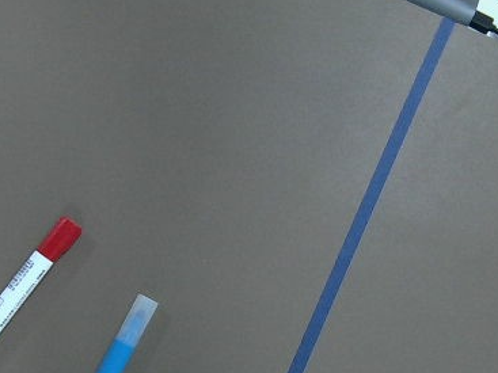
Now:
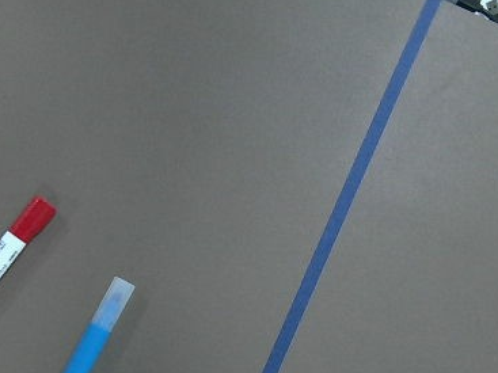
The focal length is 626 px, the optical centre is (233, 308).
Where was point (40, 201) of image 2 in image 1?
[66, 221]
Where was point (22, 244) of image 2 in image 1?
[49, 263]
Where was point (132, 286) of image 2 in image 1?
[155, 303]
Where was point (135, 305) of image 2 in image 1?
[158, 322]
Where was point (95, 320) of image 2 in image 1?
[120, 336]
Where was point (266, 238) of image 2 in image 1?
[285, 255]
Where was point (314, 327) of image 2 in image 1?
[332, 342]
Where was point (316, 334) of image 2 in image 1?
[335, 349]
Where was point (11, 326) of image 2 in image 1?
[39, 342]
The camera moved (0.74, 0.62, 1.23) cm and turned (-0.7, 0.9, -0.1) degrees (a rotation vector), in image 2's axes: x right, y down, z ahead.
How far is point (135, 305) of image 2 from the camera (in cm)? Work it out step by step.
Match in image 1: (158, 322)
Lens distortion: small
Corrected for the turn = (158, 322) rotated by (0.7, -0.9, 0.1) degrees = (148, 314)
Shift in x = 148 - 135 = 13 px
Pixels from centre = 148 - 233 = -85 px
Depth = (focal length · move right - pixels from centre · move ahead) / shift = (626 · 0.74 - (-85) · 1.23) / 13 = (463.24 - (-104.55)) / 13 = 567.79 / 13 = 43.7 cm
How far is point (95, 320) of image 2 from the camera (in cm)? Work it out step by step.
Match in image 1: (120, 336)
Lens distortion: small
Corrected for the turn = (120, 336) rotated by (0.7, -0.9, 0.1) degrees = (110, 328)
Shift in x = 110 - 95 = 15 px
Pixels from centre = 110 - 233 = -123 px
Depth = (focal length · move right - pixels from centre · move ahead) / shift = (626 · 0.74 - (-123) · 1.23) / 15 = (463.24 - (-151.29)) / 15 = 614.53 / 15 = 41.0 cm
